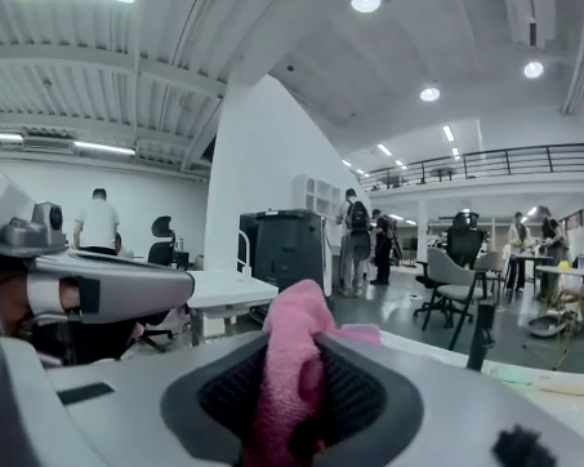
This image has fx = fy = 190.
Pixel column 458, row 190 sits 430.4 cm from the camera.
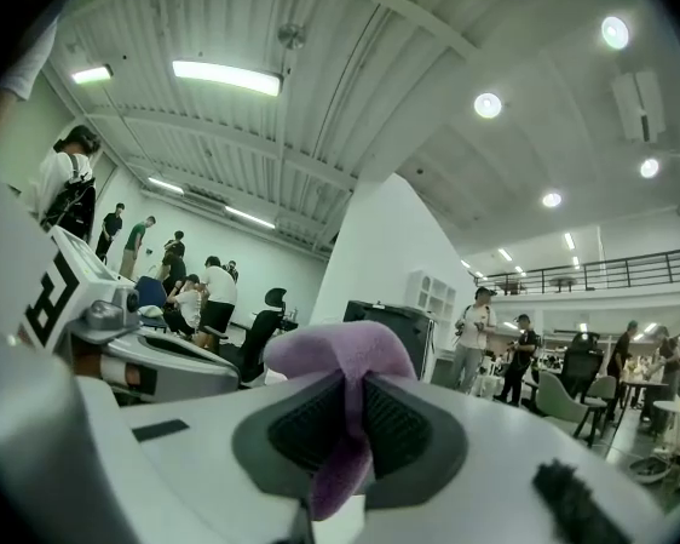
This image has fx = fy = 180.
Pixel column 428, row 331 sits 135.0 cm from the camera.
